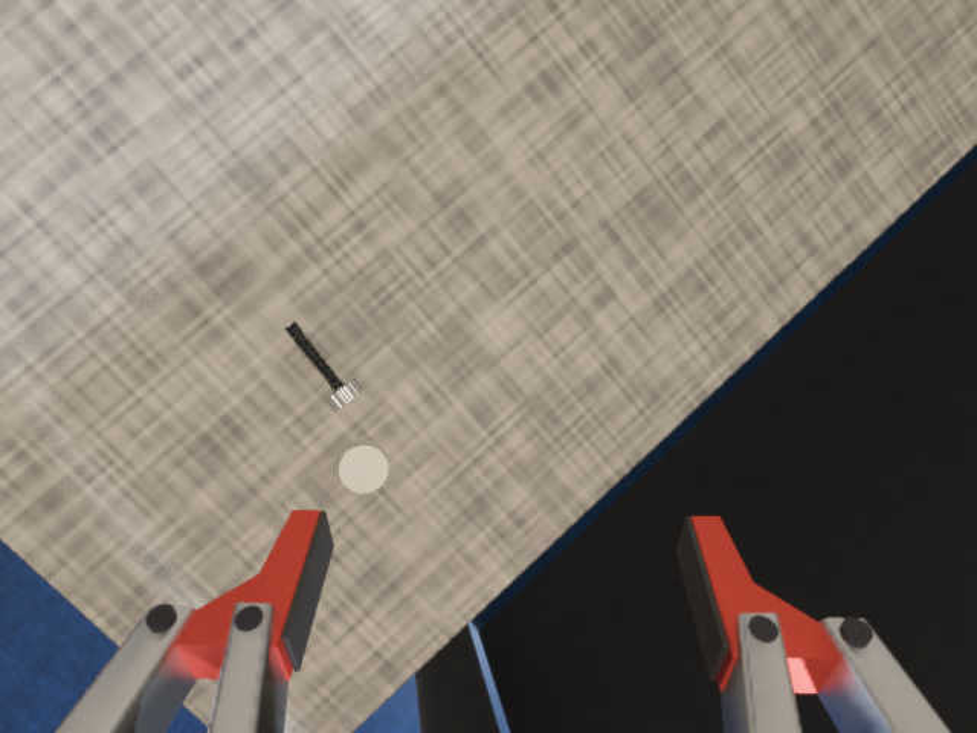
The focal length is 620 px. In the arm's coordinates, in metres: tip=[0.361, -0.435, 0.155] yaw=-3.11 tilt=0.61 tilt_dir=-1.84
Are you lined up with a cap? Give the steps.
Cap: pixel (364, 466)
Going straight down, the gripper lands at: (426, 404)
Gap right in the image ≈ -0.035 m
Gap up in the image ≈ -0.030 m
Image right, in the arm's axes = (cos(yaw), sin(yaw)) = (cos(-3.11), sin(-3.11)) = (-1.000, -0.032)
Image up, in the arm's axes = (-sin(yaw), cos(yaw)) = (0.032, -1.000)
Move = gap right × image right + gap up × image up = -0.035 × (-1.000, -0.032) + (-0.030) × (0.032, -1.000) = (0.034, 0.031) m
New position = tip + move = (0.361, -0.435) + (0.034, 0.031) = (0.395, -0.404) m
Length of the move = √(0.034² + 0.031²) = 0.046 m
Lined up (within 0.02 m)? 0.046 ≥ 0.02, so no
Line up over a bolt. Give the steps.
Bolt: pixel (324, 370)
Going straight down, the gripper lands at: (426, 404)
Gap right in the image ≈ -0.054 m
Gap up in the image ≈ 0.021 m
Image right, in the arm's axes = (cos(yaw), sin(yaw)) = (cos(-3.11), sin(-3.11)) = (-1.000, -0.032)
Image up, in the arm's axes = (-sin(yaw), cos(yaw)) = (0.032, -1.000)
Move = gap right × image right + gap up × image up = -0.054 × (-1.000, -0.032) + 0.021 × (0.032, -1.000) = (0.055, -0.019) m
New position = tip + move = (0.361, -0.435) + (0.055, -0.019) = (0.416, -0.454) m
Length of the move = √(0.055² + (-0.019)²) = 0.058 m
Lined up before moving (within 0.02 m)? 0.058 ≥ 0.02, so no
